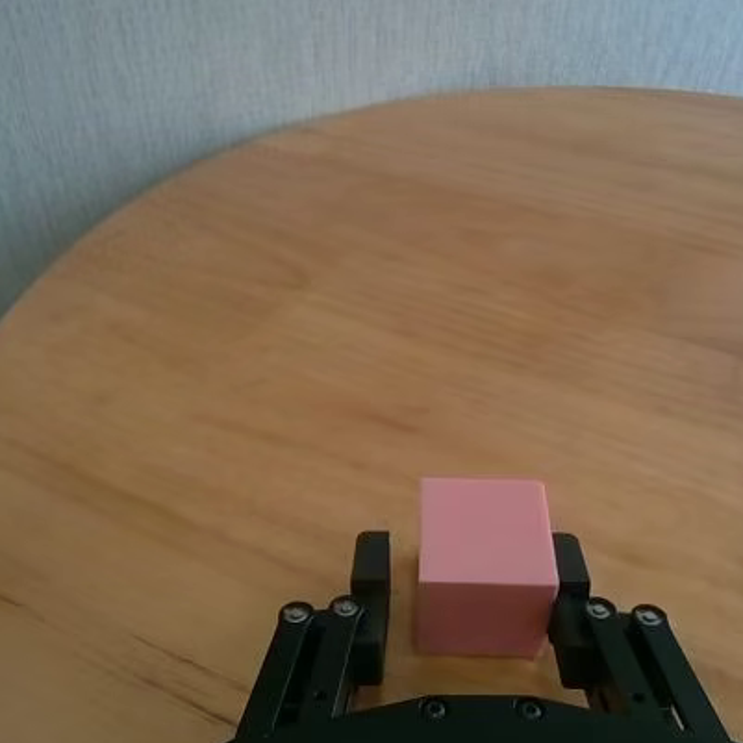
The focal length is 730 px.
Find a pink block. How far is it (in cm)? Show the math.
Location: (486, 562)
Opposite edges: (485, 655), (491, 481)
Span in pixels = sqrt((491 - 485)**2 + (655 - 481)**2) = 174 px
Physical span ~ 4.0 cm
Distance = focal length * physical span / span in pixels = 730 * 4.0 / 174 = 16.8 cm
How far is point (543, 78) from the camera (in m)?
0.536
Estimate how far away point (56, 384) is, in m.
0.244
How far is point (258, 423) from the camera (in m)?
0.234
